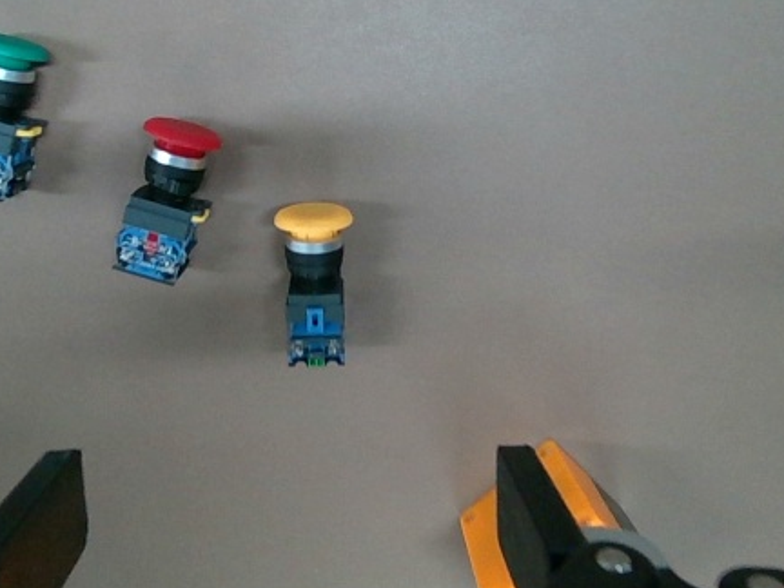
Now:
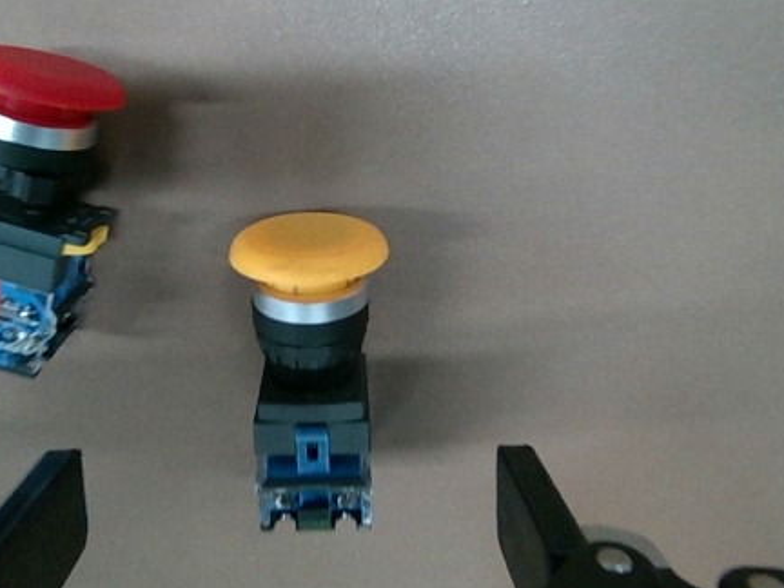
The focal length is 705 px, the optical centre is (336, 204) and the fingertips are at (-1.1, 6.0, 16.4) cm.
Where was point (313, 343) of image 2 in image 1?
[315, 264]
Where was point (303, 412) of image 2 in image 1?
[310, 299]
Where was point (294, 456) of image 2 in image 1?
[306, 323]
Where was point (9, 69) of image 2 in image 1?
[168, 129]
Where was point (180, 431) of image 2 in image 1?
[242, 323]
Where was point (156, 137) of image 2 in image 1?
[233, 163]
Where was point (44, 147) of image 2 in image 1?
[183, 168]
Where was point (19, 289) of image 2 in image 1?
[168, 238]
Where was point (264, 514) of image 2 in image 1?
[290, 357]
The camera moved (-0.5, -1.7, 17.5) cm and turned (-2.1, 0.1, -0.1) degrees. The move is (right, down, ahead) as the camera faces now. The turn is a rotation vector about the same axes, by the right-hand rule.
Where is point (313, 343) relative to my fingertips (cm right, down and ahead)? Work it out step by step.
Match in image 1: (315, 264)
Lens distortion: small
Without the rotation = (315, 264) rotated by (2.1, -0.1, 0.1) degrees = (314, 238)
Disparity in y = 238 − 343 = -105 px
Pixels from centre = 238 − 204 = 34 px
Depth = (focal length × move down − pixels from centre × move ahead) / disparity = (705 × (-1.7) − 34 × 17.5) / (-105) = (-1198.5 − 595) / (-105) = -1793.5 / (-105) = 17.1 cm
Right of the camera = (x − centre x) × depth / focal length = (313 − 336) × 17.1 / 705 = -0.6 cm
Down from the camera = (y − centre y) × depth / focal length = (343 − 204) × 17.1 / 705 = 3.4 cm
From the fingertips = (right, down, depth) − fingertips = (-0.6, 3.4, 17.1) − (-1.1, 6.0, 16.4) = (0.5, -2.6, 0.7) cm
Between the fingers? no
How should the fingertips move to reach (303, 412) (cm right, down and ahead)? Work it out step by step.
Match in image 1: (310, 299)
Lens distortion: small
Without the rotation = (310, 299) rotated by (2.1, -0.1, 0.1) degrees = (309, 273)
Disparity in y = 273 − 412 = -139 px
Pixels from centre = 273 − 204 = 69 px
Depth = (focal length × move down − pixels from centre × move ahead) / disparity = (705 × (-1.7) − 69 × 17.5) / (-139) = (-1198.5 − 1207.5) / (-139) = -2406 / (-139) = 17.3 cm
Right of the camera = (x − centre x) × depth / focal length = (303 − 336) × 17.3 / 705 = -0.8 cm
Down from the camera = (y − centre y) × depth / focal length = (412 − 204) × 17.3 / 705 = 5.1 cm
From the fingertips = (right, down, depth) − fingertips = (-0.8, 5.1, 17.3) − (-1.1, 6.0, 16.4) = (0.3, -0.9, 0.9) cm
Between the fingers? maybe
